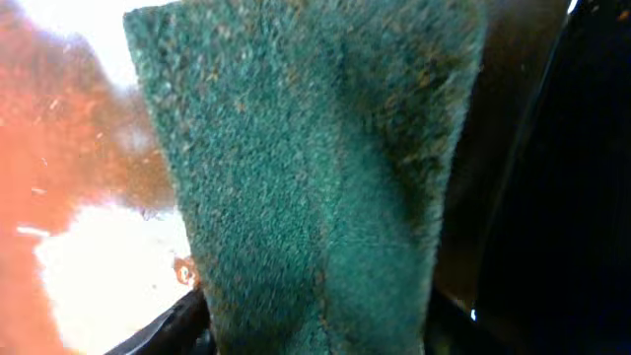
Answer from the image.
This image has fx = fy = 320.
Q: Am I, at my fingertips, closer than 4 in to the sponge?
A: Yep
